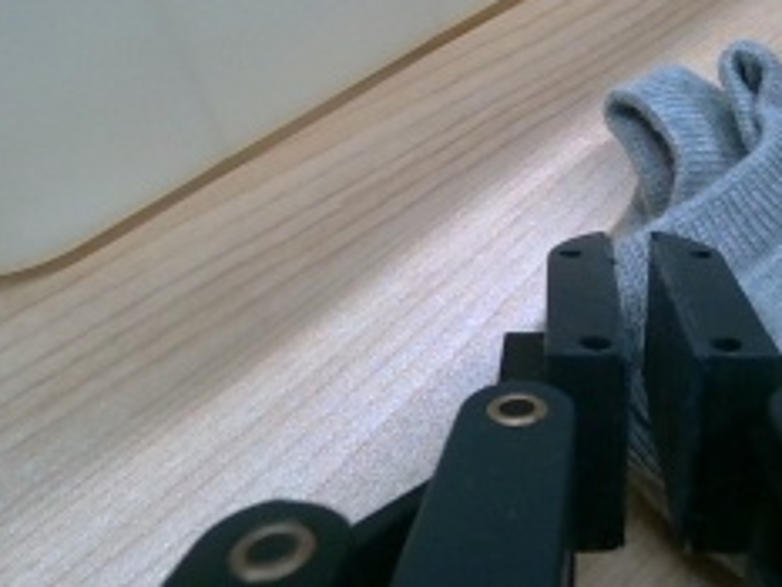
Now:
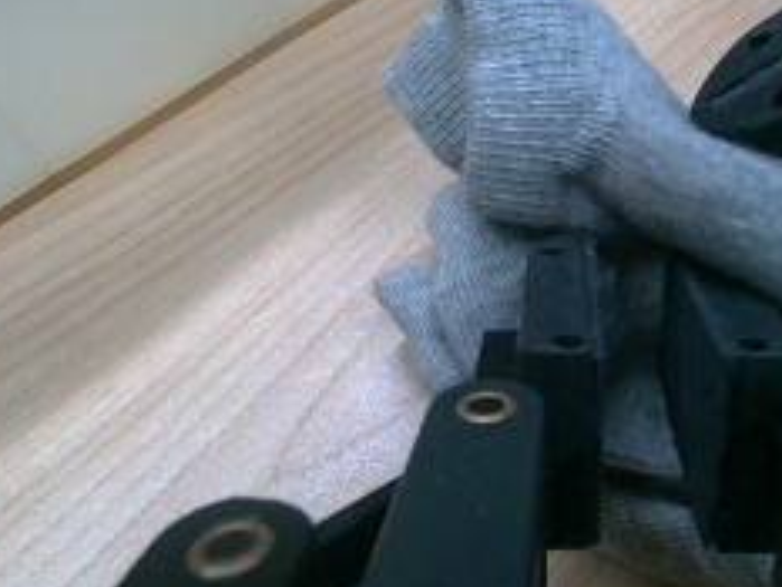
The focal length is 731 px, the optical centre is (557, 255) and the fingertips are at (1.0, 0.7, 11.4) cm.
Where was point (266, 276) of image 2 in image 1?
[431, 266]
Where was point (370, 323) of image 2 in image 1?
[532, 317]
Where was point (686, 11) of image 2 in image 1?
out of view
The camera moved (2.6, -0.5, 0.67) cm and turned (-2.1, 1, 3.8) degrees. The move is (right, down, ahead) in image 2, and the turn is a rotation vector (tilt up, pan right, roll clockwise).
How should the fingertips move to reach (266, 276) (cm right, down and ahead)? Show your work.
Same point in image 1: (431, 266)
Lens distortion: small
With the camera's turn undone = (431, 266) rotated by (2.1, -1, -3.8) degrees = (418, 248)
Disparity in x = 418 - 266 = 152 px
Pixels from centre = 418 - 557 = -139 px
Depth = (focal length * move right - pixels from centre * move ahead) / disparity = (731 * 2.6 - (-139) * 0.67) / 152 = (1900.6 - (-93.13)) / 152 = 1993.73 / 152 = 13.1 cm
Right of the camera = (x - centre x) * depth / focal length = (266 - 557) * 13.1 / 731 = -5.2 cm
Down from the camera = (y - centre y) * depth / focal length = (276 - 255) * 13.1 / 731 = 0.4 cm
Offset = (right, down, depth) - fingertips = (-5.2, 0.4, 13.1) - (1.0, 0.7, 11.4) = (-6.2, -0.3, 1.7) cm
Would the fingertips close on that exact spot? no
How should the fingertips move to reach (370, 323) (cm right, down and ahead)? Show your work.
Same point in image 1: (532, 317)
Lens distortion: small
With the camera's turn undone = (532, 317) rotated by (2.1, -1, -3.8) degrees = (523, 292)
Disparity in x = 523 - 370 = 153 px
Pixels from centre = 523 - 557 = -34 px
Depth = (focal length * move right - pixels from centre * move ahead) / disparity = (731 * 2.6 - (-34) * 0.67) / 153 = (1900.6 - (-22.78)) / 153 = 1923.38 / 153 = 12.6 cm
Right of the camera = (x - centre x) * depth / focal length = (370 - 557) * 12.6 / 731 = -3.2 cm
Down from the camera = (y - centre y) * depth / focal length = (323 - 255) * 12.6 / 731 = 1.2 cm
Offset = (right, down, depth) - fingertips = (-3.2, 1.2, 12.6) - (1.0, 0.7, 11.4) = (-4.2, 0.5, 1.2) cm
Would the fingertips close on that exact spot? maybe
